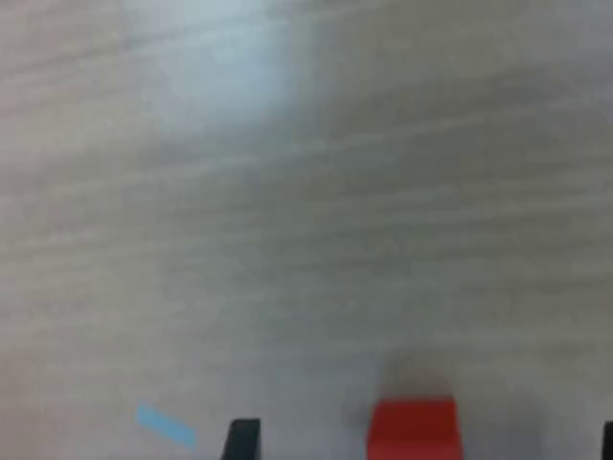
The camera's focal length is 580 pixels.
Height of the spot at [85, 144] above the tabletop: 0.0cm
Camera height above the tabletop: 17.1cm
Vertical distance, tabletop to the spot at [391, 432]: 1.9cm
